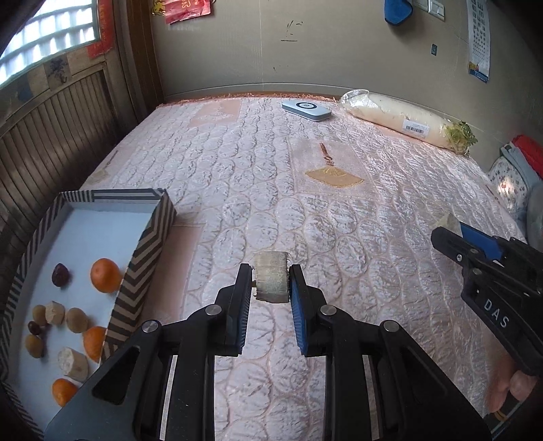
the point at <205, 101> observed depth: 454 mm.
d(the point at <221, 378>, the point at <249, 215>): 151 mm.
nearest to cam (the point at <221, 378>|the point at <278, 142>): The point at <221, 378>.
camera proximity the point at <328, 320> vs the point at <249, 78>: The point at <328, 320>.
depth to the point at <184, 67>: 532 mm.
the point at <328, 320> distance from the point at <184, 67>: 797 mm.
